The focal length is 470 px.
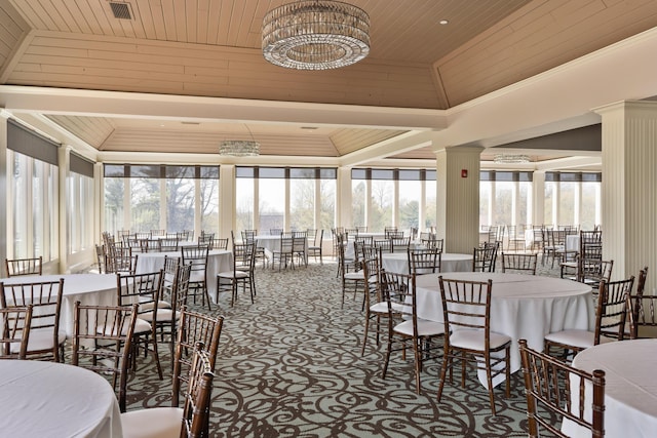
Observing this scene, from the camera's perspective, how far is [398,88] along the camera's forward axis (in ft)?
27.9

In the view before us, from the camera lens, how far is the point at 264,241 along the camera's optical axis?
1275 cm

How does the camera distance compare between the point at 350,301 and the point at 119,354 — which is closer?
the point at 119,354

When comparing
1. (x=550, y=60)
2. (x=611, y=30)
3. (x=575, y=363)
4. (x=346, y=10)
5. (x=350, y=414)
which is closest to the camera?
(x=575, y=363)

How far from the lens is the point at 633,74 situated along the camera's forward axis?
541cm

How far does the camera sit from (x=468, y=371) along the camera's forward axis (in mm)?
4676

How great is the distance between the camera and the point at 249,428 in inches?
134

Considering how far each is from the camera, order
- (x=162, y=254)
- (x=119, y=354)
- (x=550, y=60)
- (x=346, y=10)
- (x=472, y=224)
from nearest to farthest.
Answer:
(x=119, y=354)
(x=346, y=10)
(x=550, y=60)
(x=162, y=254)
(x=472, y=224)

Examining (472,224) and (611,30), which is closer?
(611,30)

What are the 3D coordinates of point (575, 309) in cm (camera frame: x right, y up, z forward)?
(221, -81, 420)

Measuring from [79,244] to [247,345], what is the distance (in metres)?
8.91

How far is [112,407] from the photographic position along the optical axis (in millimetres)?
1890

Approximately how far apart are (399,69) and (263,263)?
712 centimetres

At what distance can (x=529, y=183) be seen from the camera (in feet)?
58.4

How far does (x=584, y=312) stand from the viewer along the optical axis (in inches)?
166

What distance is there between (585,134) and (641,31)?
6089mm

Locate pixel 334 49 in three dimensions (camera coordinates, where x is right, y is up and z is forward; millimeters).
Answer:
(63, 1880, 5199)

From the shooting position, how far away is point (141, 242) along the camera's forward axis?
10.4 meters

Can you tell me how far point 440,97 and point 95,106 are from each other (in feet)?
19.8

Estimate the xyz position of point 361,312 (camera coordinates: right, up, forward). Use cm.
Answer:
(52, -146, 731)

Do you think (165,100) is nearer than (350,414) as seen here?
No

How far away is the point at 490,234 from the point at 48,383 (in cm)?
1390

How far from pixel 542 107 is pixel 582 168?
1272 cm
